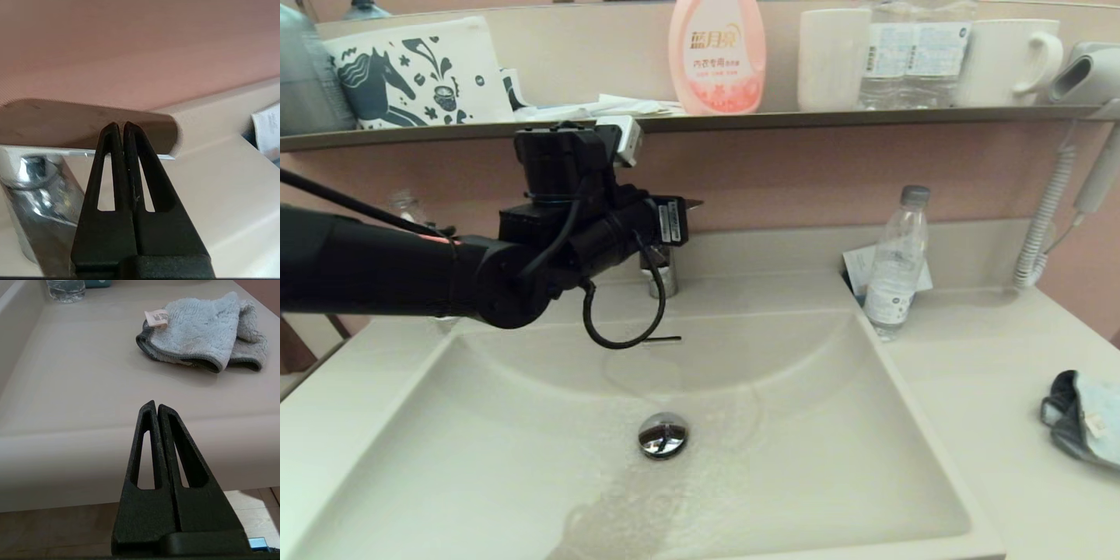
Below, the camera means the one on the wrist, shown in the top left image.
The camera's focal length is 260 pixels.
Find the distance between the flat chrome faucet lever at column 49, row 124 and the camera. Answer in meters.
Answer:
About 0.138 m from the camera.
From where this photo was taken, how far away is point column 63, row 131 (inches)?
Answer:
Roughly 5.3 in.
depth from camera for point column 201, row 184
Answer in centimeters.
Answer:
Roughly 33.6 cm.
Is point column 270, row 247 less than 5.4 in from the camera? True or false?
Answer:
False
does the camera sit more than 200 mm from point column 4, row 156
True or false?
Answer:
False
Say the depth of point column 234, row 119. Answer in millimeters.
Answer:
Depth: 358 mm.
